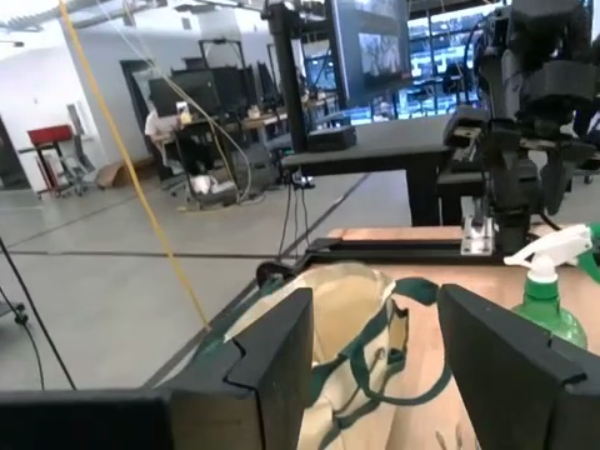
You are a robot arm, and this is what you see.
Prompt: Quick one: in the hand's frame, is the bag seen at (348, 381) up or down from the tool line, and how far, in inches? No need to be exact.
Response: 6 inches down.

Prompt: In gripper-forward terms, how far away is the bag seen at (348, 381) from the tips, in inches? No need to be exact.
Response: About 6 inches.

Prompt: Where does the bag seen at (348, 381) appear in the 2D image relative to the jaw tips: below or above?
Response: Below.

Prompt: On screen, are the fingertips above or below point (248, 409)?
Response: Above.

